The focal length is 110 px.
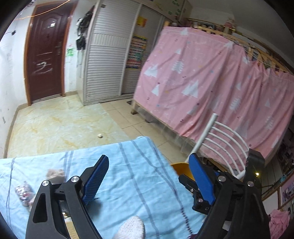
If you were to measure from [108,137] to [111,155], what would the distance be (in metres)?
1.144

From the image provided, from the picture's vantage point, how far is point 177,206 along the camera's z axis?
0.200 metres

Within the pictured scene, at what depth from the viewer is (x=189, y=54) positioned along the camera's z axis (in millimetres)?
1156

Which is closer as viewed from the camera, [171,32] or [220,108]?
[220,108]

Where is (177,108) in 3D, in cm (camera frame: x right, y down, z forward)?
(36.9, -13.9, 132.0)

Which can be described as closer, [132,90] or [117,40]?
[117,40]

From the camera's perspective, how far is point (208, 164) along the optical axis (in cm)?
133.1

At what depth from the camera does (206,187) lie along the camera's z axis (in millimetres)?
67

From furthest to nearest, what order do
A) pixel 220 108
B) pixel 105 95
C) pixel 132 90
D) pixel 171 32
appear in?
1. pixel 132 90
2. pixel 105 95
3. pixel 171 32
4. pixel 220 108

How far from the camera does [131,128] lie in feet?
5.269

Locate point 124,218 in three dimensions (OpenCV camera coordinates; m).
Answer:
(-0.045, 0.193, 0.159)

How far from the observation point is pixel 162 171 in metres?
0.281

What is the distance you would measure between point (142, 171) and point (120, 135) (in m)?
1.216

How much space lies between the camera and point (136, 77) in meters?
2.285

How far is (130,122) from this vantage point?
1716mm

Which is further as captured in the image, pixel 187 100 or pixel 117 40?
pixel 117 40

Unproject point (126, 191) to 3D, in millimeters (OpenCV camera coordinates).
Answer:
(-47, 158, 214)

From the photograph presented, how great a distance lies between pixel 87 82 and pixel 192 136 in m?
1.727

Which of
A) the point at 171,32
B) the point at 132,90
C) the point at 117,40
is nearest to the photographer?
the point at 171,32

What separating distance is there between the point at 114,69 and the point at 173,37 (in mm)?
1117

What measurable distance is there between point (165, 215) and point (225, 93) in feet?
4.089

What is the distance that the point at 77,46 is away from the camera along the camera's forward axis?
3.931 ft

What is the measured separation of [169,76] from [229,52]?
816mm
